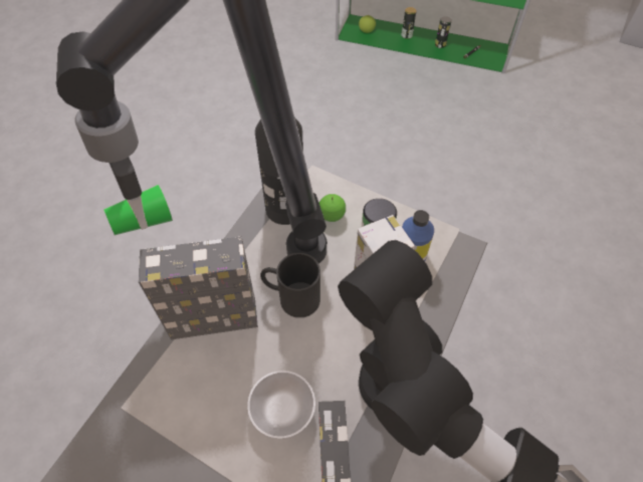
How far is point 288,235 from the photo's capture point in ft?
3.54

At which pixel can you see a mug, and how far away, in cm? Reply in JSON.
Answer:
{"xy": [296, 277], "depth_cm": 103.2}

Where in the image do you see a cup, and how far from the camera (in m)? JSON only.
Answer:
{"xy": [151, 212], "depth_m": 0.856}

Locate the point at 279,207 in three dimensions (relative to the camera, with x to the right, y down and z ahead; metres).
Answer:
(-0.085, -0.069, 1.084)

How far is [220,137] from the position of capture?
214.8cm

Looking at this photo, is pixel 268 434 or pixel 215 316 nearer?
pixel 268 434

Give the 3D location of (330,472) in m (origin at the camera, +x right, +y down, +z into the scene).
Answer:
(0.013, 0.359, 0.821)

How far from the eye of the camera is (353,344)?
3.214 feet

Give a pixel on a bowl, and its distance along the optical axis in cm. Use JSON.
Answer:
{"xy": [281, 404], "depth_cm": 91.4}

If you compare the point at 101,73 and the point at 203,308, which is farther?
the point at 203,308

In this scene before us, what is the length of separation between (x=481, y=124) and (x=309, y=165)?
74.6cm

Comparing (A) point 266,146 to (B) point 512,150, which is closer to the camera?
(A) point 266,146

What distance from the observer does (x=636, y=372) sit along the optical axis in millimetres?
1593

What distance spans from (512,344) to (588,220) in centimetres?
60.8

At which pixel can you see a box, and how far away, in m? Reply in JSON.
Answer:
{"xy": [199, 287], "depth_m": 0.847}

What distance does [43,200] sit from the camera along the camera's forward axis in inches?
77.22

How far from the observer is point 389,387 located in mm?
660

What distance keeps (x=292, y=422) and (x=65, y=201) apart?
146.4 cm

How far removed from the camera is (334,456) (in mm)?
834

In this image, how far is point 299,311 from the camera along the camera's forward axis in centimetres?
98.8

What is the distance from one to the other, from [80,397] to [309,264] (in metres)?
0.98
